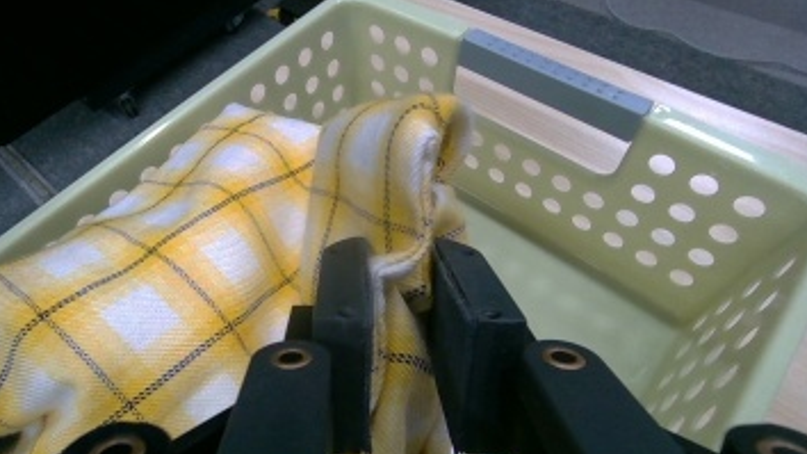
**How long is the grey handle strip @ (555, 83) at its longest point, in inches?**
My estimate is 3.0in.

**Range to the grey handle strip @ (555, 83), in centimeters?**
It's roughly 18.7cm from the lens.

